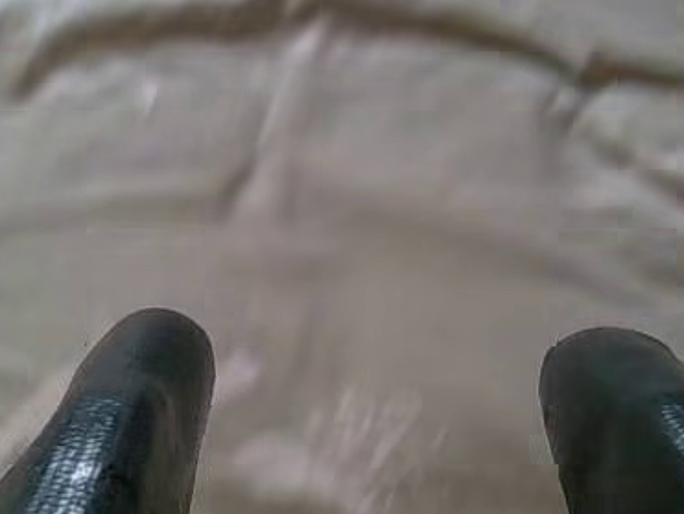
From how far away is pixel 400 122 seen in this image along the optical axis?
1.165 feet

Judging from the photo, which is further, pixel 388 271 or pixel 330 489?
pixel 388 271

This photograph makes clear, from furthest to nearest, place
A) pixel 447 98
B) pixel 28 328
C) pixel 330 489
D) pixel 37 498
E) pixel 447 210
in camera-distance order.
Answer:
pixel 447 98 > pixel 447 210 > pixel 28 328 > pixel 330 489 > pixel 37 498

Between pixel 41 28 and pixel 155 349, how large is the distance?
1.137 feet

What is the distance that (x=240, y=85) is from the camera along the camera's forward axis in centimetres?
36.6

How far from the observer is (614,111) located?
361 millimetres

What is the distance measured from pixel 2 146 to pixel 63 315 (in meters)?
0.100

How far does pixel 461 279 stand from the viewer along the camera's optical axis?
12.09 inches

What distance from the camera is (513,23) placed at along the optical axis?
1.282 feet

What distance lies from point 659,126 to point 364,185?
14.4 cm

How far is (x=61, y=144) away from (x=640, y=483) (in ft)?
1.059

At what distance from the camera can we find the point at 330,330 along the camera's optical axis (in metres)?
0.293

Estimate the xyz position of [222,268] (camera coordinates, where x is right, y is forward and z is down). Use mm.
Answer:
(-50, 309, 5)

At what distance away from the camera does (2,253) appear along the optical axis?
31.0 centimetres

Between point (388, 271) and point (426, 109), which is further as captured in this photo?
point (426, 109)

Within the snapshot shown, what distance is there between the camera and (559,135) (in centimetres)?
35.3

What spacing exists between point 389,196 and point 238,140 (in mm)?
76

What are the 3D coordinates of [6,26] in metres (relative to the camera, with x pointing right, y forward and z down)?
(-0.172, 0.382, -0.117)

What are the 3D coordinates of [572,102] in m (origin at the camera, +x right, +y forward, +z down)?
(0.112, 0.365, -0.074)

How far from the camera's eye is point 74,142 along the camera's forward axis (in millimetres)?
344

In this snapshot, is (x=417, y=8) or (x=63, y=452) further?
(x=417, y=8)

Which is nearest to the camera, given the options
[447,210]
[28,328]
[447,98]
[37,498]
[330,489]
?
[37,498]
